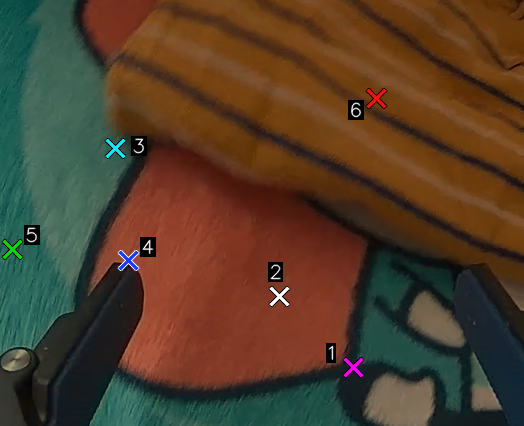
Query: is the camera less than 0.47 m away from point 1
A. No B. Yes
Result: B.
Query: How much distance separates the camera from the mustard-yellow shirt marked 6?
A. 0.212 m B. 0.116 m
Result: A.
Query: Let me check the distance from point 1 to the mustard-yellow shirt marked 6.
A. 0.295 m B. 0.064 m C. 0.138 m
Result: C.
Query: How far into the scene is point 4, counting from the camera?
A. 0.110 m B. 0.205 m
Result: B.
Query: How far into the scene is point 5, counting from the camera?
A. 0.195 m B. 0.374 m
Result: A.
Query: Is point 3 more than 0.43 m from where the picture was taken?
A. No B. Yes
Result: A.
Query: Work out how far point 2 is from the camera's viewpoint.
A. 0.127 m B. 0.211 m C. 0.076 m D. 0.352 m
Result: B.
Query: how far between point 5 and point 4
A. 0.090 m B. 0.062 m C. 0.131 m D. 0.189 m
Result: B.
